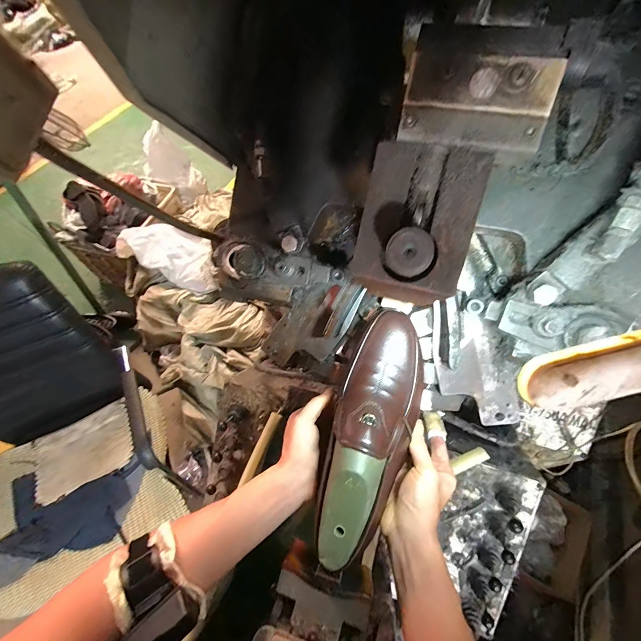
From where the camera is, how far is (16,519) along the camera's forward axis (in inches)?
40.74

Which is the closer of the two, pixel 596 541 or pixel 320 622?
pixel 320 622

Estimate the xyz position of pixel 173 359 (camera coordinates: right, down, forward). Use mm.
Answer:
(-1036, 275, 2238)

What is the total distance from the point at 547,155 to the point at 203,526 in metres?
0.516

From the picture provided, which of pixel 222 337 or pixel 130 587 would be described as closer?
pixel 130 587

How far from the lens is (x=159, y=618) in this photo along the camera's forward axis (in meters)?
0.283

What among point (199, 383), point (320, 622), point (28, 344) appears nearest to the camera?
point (320, 622)

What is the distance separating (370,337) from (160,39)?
1.153 feet

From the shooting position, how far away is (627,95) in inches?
11.26

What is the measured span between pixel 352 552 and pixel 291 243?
33.5 centimetres

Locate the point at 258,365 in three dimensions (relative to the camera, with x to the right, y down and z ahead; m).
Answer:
(-0.142, 0.103, 0.733)

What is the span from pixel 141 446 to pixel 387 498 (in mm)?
1023

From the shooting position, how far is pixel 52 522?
1021 mm

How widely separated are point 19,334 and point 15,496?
1.807 feet

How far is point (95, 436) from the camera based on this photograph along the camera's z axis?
47.94 inches

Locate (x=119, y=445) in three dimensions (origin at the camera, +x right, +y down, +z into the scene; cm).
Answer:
(-71.4, 44.5, 112.8)

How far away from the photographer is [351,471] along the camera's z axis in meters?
0.324

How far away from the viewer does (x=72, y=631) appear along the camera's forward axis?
275mm

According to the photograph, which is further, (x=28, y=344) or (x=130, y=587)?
(x=28, y=344)

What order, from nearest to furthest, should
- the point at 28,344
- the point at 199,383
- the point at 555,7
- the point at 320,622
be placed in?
the point at 555,7 < the point at 320,622 < the point at 28,344 < the point at 199,383

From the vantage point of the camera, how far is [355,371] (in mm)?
380

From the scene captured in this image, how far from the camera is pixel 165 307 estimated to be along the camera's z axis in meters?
2.677

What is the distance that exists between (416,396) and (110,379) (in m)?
1.366
